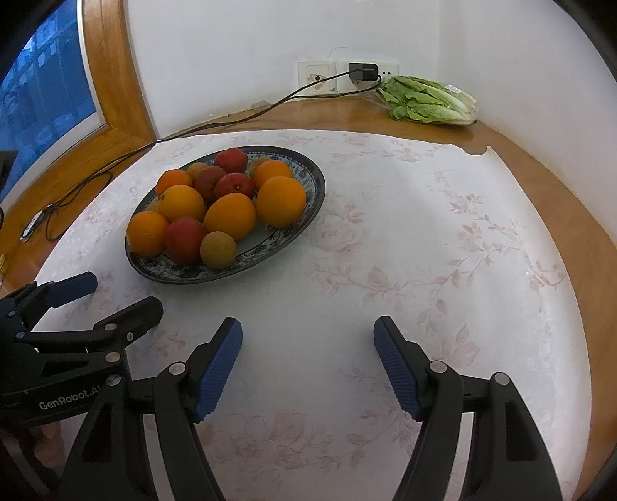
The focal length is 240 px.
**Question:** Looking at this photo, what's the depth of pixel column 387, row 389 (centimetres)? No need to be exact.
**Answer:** 10 centimetres

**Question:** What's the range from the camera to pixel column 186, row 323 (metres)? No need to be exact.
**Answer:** 0.13 metres

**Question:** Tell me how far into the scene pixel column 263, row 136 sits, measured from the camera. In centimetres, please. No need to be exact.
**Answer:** 31 centimetres

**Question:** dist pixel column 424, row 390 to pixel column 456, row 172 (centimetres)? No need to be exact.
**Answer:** 25 centimetres

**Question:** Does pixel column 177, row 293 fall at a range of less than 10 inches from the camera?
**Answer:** yep

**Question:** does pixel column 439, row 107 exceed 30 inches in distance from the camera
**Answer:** nope

